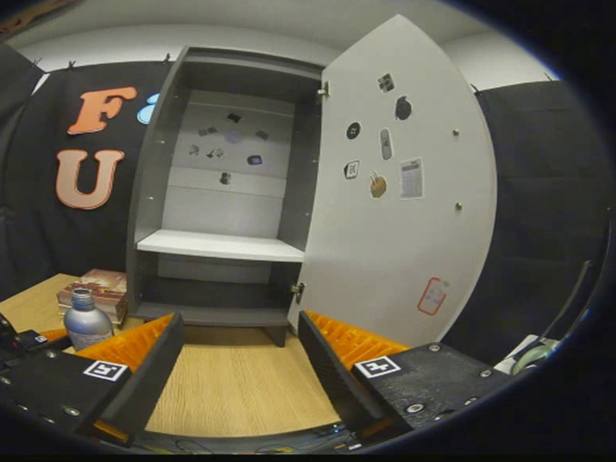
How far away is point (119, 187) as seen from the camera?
2.706ft

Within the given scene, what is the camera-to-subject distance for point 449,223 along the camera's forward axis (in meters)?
0.278

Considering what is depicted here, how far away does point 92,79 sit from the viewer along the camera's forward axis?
2.156 feet

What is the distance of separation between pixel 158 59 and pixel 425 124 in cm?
124.8

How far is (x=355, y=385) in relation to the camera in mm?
75

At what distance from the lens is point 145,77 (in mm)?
789

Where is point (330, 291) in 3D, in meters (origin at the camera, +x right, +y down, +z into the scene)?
(0.050, 0.134, 0.509)

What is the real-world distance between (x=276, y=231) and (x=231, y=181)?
251mm

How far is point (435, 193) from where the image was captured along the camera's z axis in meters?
0.301

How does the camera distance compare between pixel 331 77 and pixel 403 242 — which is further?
pixel 331 77

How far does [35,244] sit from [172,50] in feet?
4.090

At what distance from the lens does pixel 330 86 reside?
1.889ft

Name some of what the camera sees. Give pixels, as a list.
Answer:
- open cabinet (220, 244)

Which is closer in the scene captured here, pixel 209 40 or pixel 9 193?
pixel 9 193

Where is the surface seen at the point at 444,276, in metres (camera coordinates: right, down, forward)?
(0.168, 0.057, 0.278)

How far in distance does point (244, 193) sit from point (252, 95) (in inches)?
16.37

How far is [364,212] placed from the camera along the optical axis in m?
0.448

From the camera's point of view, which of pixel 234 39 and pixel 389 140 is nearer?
pixel 389 140
